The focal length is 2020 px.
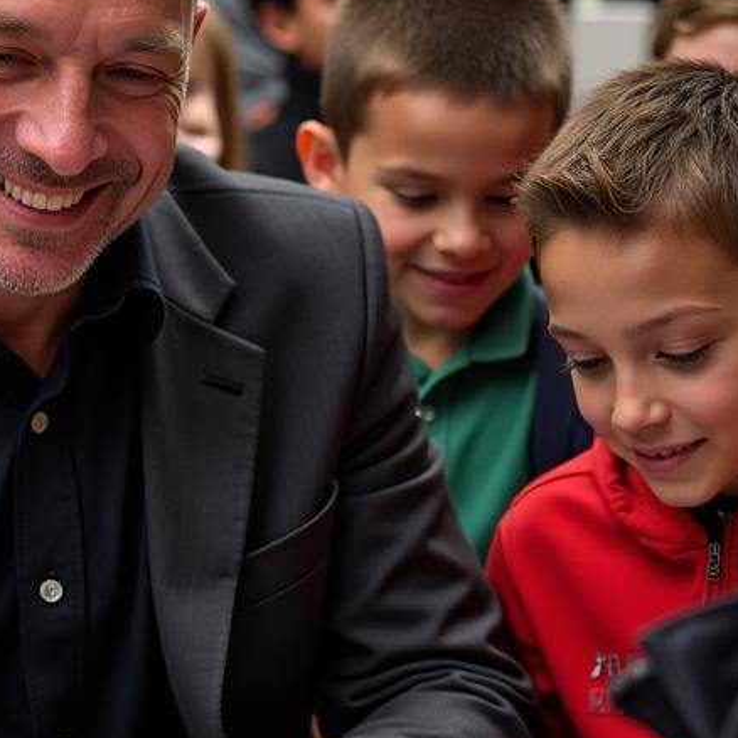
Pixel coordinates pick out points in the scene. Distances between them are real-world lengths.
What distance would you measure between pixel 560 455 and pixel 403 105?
0.53m

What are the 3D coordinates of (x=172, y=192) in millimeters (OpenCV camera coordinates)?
(-210, -188, 2167)

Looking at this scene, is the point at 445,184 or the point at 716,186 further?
the point at 445,184

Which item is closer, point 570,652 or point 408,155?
point 570,652

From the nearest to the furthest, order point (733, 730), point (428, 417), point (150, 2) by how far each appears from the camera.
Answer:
1. point (733, 730)
2. point (150, 2)
3. point (428, 417)

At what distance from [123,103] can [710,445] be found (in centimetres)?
66

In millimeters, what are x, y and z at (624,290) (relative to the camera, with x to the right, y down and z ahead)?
(250, -76, 2033)

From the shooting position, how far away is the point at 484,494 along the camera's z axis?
266cm

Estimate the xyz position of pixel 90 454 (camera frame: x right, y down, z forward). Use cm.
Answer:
(-28, 8, 198)

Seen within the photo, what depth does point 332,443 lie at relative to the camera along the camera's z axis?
2041 millimetres

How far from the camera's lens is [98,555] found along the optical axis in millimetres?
1967

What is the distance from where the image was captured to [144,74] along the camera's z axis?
6.30 feet

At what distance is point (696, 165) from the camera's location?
2044 mm

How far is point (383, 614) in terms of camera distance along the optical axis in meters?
2.03

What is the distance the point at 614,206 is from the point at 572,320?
123 millimetres

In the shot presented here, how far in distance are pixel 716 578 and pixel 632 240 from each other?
0.36 m

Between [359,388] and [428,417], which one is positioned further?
[428,417]

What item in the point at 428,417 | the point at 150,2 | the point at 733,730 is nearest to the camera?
the point at 733,730

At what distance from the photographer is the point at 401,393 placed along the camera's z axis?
2.13 m

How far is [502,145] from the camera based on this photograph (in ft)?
9.05

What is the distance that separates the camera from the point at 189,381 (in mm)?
2014

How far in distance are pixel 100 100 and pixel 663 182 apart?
560 millimetres

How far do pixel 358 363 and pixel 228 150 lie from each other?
6.67 feet
